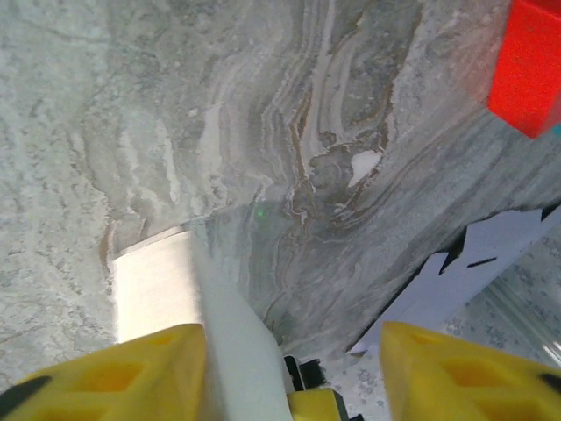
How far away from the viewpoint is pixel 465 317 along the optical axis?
760 mm

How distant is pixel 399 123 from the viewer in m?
0.150

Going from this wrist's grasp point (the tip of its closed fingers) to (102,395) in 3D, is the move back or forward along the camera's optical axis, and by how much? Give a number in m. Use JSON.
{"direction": "back", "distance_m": 0.035}

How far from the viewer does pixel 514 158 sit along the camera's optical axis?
0.257 m

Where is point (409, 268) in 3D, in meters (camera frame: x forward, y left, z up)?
(0.337, -0.123, -0.057)

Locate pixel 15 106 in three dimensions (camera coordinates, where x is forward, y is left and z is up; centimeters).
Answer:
(7.4, 5.9, 2.3)

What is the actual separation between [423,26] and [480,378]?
108 millimetres

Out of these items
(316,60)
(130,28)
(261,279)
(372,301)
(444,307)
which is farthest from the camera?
(444,307)

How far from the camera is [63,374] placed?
6.4cm

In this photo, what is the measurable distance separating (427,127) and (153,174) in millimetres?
127

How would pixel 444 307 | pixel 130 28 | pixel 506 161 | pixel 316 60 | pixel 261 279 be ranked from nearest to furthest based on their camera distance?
pixel 130 28 → pixel 316 60 → pixel 261 279 → pixel 506 161 → pixel 444 307

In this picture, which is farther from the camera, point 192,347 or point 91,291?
point 91,291

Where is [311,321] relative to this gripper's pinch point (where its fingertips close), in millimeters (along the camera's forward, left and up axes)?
(211, -22, -62)

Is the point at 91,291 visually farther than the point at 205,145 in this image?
Yes

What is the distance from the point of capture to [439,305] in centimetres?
46.5

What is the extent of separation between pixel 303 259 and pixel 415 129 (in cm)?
9.3

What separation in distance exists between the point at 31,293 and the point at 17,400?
73mm

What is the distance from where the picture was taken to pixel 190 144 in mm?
104

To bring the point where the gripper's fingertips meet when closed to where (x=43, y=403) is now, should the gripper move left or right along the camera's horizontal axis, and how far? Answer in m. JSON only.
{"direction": "left", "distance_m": 0.041}

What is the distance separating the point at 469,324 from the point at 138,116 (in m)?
0.843

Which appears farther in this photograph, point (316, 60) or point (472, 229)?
point (472, 229)

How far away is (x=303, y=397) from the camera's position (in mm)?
226

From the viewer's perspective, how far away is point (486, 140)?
208 mm

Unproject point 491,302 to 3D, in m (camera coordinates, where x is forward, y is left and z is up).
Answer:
(0.773, -0.469, -0.207)

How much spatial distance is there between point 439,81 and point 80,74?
0.428 ft

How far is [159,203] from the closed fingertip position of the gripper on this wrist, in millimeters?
62

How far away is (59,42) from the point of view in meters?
0.070
